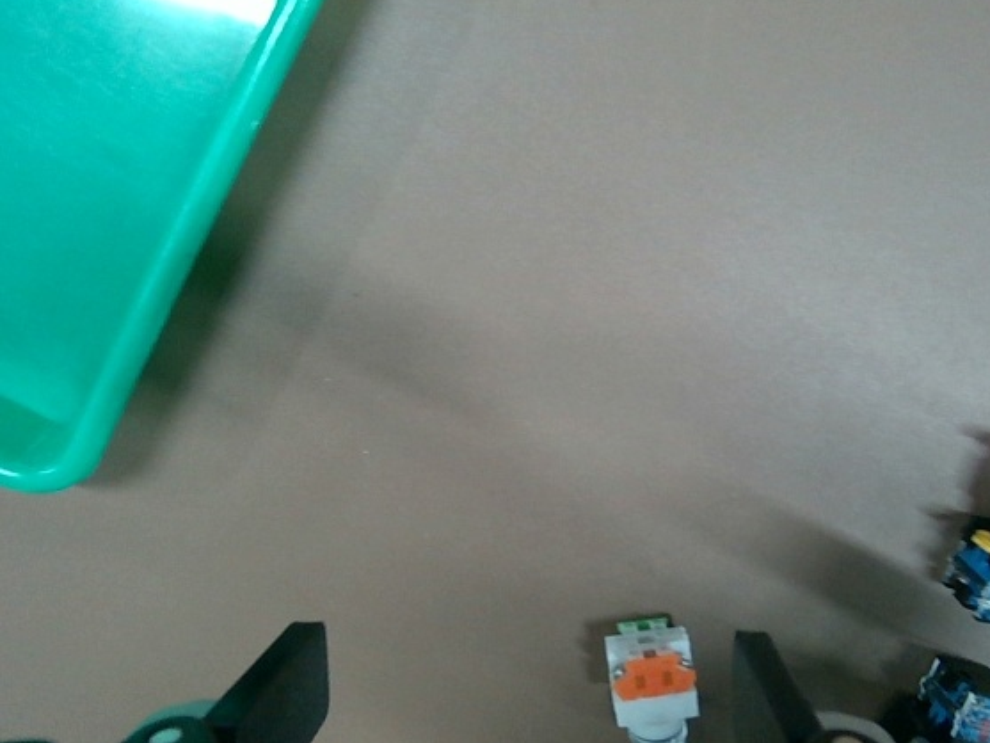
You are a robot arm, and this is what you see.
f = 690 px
The horizontal direction the green tray seen at [127, 205] must move in the image to reach the orange block seen at [654, 683] is right.
The way the green tray seen at [127, 205] must go, vertically in the frame, to land at the orange block seen at [654, 683] is down.
